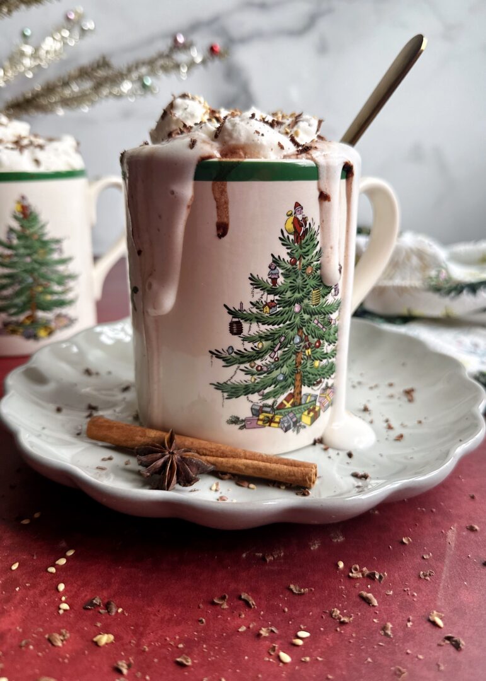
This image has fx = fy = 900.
In this picture, how far from the camera is the cinnamon stick?
=> 28.6cm
15cm — is the spot at pixel (152, 202) closer than that to the camera? Yes or no?
=> no
Which is nearer to the camera, would you say: the gold spoon or the spot at pixel (384, 373)?
=> the gold spoon
distance camera the star anise pod
=> 27.3cm
Camera-to-spot at pixel (109, 456) range?
=> 29.1cm
Judging from the image, how far is the cinnamon stick at pixel (209, 453) from the gold spoon at pixel (384, 87)?
=> 13.2cm
Can you tell how far the spot at pixel (270, 212) is from the camera?
=> 27.1cm
